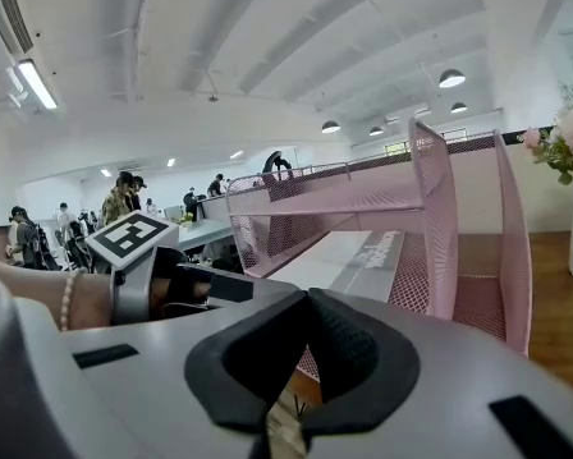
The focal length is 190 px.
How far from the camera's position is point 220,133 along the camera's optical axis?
167.27 inches

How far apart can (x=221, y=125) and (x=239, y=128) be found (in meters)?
0.464

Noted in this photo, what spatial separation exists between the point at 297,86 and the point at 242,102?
149.7 centimetres

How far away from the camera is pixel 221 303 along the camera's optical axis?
137 mm

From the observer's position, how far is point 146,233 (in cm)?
15.5

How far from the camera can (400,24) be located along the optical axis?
188.4 cm

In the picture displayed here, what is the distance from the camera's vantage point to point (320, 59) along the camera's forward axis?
316.2cm

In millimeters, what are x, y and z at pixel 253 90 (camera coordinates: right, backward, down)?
(-901, -4008, -3394)

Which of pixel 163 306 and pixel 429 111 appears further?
pixel 429 111

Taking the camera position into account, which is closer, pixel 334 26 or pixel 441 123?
pixel 334 26

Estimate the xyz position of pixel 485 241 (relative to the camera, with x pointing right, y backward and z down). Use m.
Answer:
(0.563, -0.395, 0.061)

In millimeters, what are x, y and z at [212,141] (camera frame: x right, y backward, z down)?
(-1815, -4219, -2049)

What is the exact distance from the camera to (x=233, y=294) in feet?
0.470

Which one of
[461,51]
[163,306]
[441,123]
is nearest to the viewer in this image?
[163,306]

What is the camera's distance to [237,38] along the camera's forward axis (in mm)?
2331

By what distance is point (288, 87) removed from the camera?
415.3cm

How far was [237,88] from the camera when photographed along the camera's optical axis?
3.966 meters

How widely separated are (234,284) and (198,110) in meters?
5.016

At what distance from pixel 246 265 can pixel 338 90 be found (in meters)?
5.724

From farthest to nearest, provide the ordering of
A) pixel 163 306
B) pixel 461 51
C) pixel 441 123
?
pixel 441 123, pixel 461 51, pixel 163 306

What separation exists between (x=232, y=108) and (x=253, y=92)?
2.297ft

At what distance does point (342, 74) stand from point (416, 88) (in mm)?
2362
